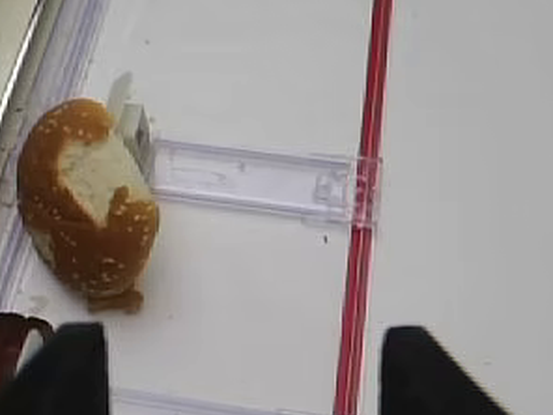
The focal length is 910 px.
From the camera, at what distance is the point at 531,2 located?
52.7 centimetres

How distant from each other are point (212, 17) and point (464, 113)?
5.94 inches

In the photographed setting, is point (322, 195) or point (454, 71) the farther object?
point (454, 71)

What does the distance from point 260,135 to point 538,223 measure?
0.145 metres

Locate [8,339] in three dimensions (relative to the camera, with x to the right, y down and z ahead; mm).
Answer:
(-105, 51, 357)

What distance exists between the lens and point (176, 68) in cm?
49.5

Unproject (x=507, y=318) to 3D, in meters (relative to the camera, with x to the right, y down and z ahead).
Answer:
(0.106, 0.051, 0.430)

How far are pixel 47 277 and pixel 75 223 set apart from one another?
2.17 inches

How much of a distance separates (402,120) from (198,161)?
11.0cm

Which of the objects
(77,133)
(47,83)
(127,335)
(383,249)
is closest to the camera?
(77,133)

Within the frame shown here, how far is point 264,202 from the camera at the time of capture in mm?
455

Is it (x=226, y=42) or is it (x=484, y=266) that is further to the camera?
(x=226, y=42)

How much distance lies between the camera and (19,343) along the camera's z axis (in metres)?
0.356

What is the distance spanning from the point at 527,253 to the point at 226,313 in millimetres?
148

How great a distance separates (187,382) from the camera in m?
0.409

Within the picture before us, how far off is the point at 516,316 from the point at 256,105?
0.553ft

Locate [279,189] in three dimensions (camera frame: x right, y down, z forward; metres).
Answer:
(0.001, -0.009, 0.459)

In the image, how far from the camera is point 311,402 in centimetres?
40.6

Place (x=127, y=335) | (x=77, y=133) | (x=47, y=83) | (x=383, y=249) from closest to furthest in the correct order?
1. (x=77, y=133)
2. (x=127, y=335)
3. (x=383, y=249)
4. (x=47, y=83)

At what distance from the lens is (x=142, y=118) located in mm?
435

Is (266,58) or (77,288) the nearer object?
(77,288)

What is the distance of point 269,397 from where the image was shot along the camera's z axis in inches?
16.02

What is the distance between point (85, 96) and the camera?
483mm
